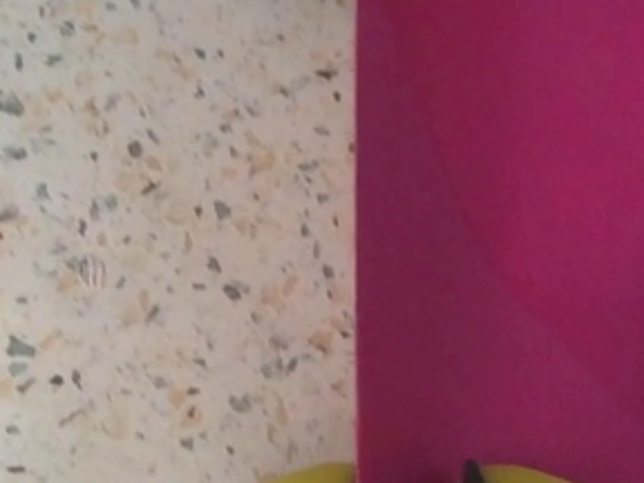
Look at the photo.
- Range to the surface at [153, 110]? Round it.
- About 14 cm from the camera.
- Tell me the distance from the viewpoint to the surface at [92, 157]. Round it.
- The camera is 14 cm from the surface at [92, 157].
- Between the surface at [544, 166] and the surface at [23, 307], what's the distance? Round it.
- roughly 8 cm
